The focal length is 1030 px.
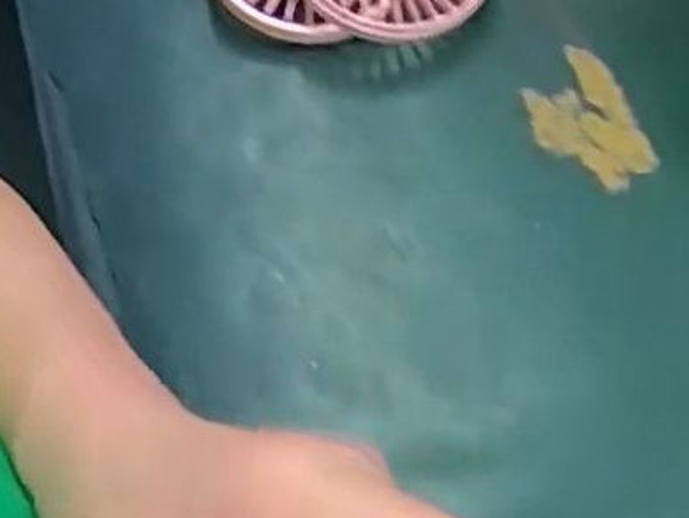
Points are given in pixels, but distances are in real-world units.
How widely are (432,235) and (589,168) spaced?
0.069 m

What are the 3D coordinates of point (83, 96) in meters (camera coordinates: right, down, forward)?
(-0.106, -0.066, 0.423)

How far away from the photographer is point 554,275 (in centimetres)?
37.2

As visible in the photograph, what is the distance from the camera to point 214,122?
0.410 m

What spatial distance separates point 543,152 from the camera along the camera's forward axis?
0.402 m

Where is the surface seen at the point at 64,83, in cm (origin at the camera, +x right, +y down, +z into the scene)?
(-11.5, -7.2, 42.7)

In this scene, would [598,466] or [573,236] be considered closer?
[598,466]

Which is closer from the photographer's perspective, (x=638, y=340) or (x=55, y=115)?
(x=638, y=340)

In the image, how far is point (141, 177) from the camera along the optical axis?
0.396m

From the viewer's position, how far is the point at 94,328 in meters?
0.291

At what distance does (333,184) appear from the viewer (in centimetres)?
39.9

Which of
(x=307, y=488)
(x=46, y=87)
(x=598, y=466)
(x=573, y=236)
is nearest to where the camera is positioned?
(x=307, y=488)

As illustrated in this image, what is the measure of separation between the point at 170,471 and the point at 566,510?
0.505 feet

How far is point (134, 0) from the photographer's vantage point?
442 mm

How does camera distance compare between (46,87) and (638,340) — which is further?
(46,87)

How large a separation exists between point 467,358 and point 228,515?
0.166 metres

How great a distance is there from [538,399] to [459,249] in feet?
0.212

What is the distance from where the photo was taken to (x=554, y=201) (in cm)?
39.1

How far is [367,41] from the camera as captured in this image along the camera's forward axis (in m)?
0.417

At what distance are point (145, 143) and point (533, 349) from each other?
17.1 centimetres

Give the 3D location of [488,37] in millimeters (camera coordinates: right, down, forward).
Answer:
(60, -91, 426)

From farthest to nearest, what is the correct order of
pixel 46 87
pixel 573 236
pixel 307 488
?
1. pixel 46 87
2. pixel 573 236
3. pixel 307 488

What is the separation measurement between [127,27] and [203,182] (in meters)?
0.087
